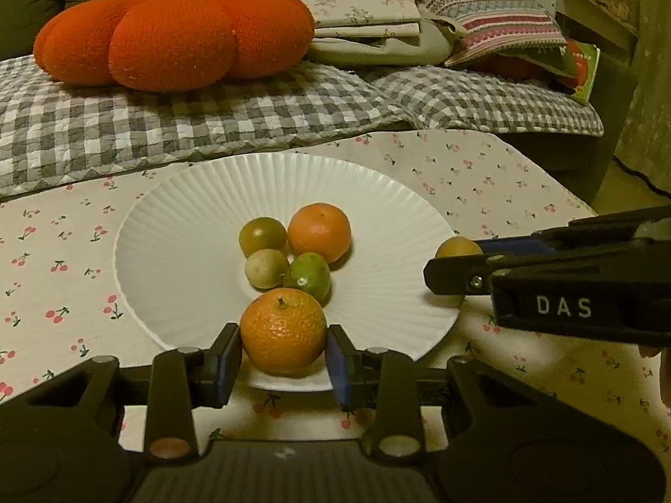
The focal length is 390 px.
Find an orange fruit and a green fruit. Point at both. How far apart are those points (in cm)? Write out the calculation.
Orange fruit: pixel (284, 325), depth ≈ 13.7 cm
Green fruit: pixel (308, 273), depth ≈ 22.3 cm
Difference in the image plane ≈ 1.8 cm
Depth difference = 22.3 - 13.7 = 8.6 cm
Straight-line distance = sqrt(difference in the image plane^2 + depth difference^2) = sqrt(1.8^2 + 8.6^2) = 8.8 cm
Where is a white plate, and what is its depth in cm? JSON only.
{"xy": [179, 261], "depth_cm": 23.3}
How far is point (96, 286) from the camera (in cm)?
23.9
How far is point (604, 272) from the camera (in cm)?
8.4
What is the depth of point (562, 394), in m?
0.183
